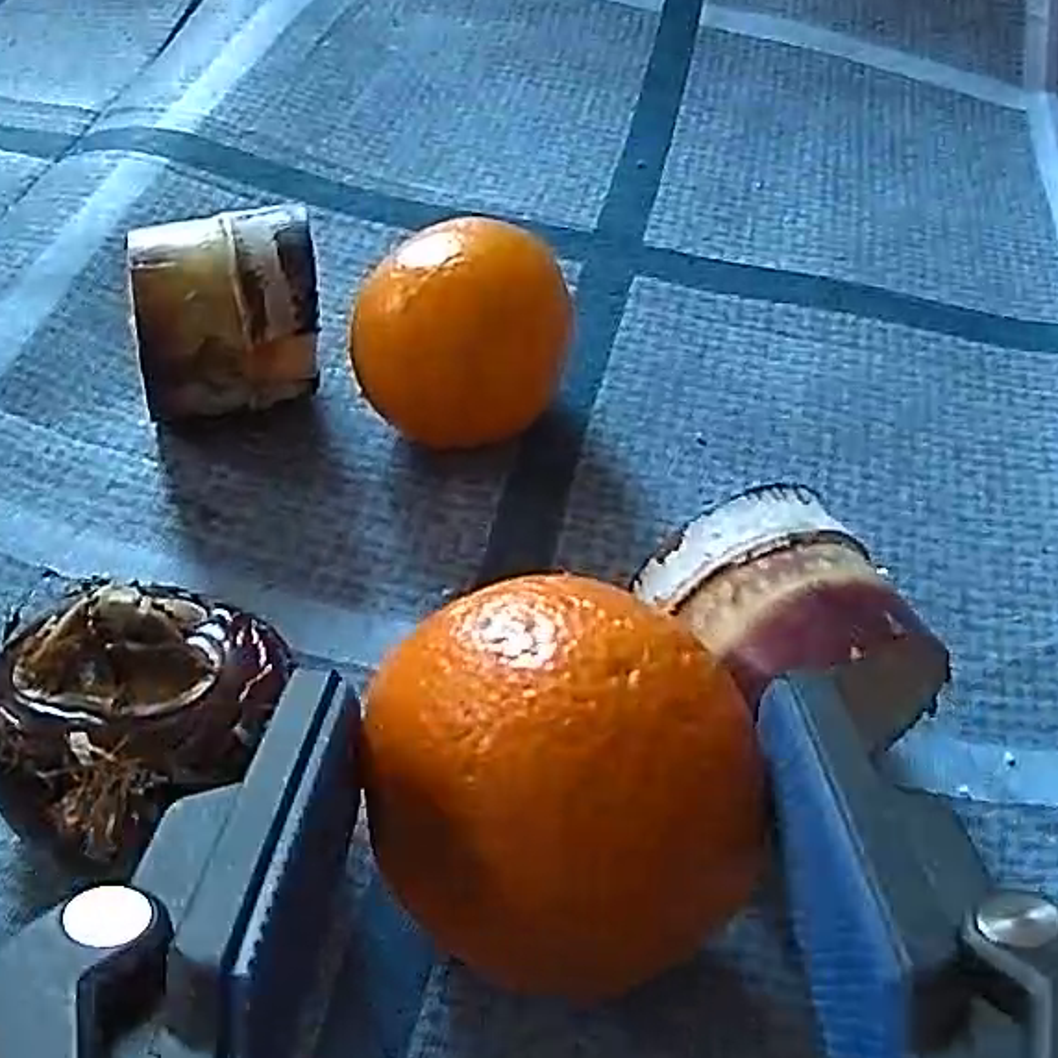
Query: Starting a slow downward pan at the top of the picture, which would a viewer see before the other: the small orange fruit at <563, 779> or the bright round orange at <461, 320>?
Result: The bright round orange.
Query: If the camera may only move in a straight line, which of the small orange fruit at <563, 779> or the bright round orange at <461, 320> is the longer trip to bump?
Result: The bright round orange.
